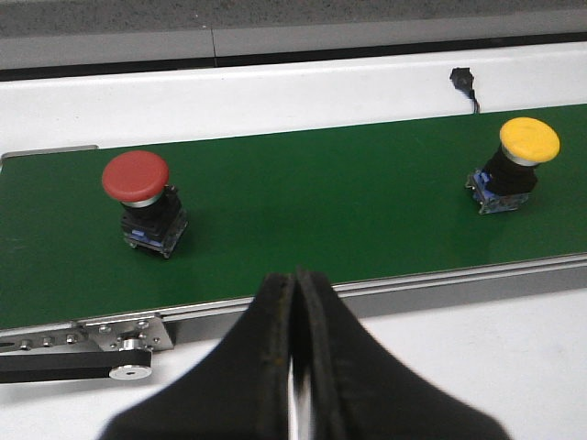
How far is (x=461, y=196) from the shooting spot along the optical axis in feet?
1.178

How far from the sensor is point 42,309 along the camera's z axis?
29.7 cm

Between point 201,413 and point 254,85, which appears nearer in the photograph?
point 201,413

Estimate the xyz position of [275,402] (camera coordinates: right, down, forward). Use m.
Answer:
(-0.003, 0.028, 0.063)

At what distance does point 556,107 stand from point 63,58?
0.519 meters

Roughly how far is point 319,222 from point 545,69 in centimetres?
40.7

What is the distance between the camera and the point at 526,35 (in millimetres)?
579

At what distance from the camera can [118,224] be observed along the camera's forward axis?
13.24 inches

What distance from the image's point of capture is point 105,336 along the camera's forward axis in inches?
12.24

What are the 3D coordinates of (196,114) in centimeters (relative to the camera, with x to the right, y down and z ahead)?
(-10.8, -9.5, 49.9)

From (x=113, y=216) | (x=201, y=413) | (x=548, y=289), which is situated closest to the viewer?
(x=201, y=413)

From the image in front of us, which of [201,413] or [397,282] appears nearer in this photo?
[201,413]

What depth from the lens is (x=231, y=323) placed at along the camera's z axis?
358 millimetres

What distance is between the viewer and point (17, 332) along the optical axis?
28.6 centimetres

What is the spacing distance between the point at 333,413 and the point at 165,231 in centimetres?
25.5

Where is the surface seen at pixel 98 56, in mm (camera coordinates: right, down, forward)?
(-224, -164, 520)

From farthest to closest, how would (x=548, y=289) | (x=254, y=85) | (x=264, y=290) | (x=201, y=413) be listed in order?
(x=254, y=85), (x=548, y=289), (x=264, y=290), (x=201, y=413)

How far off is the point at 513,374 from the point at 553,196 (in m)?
0.143

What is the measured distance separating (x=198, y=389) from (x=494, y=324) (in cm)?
36.5

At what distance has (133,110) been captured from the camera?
1.634ft

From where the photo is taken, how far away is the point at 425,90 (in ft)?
1.752

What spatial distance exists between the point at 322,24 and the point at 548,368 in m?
0.406

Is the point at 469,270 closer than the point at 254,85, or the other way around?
the point at 469,270
